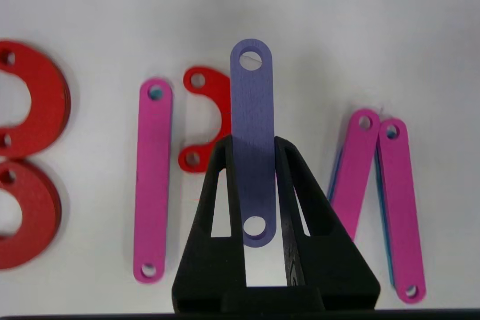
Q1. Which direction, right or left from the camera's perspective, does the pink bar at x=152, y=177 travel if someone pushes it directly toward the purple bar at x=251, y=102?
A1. right

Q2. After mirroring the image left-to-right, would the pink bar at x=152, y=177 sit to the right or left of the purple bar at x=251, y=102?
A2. right

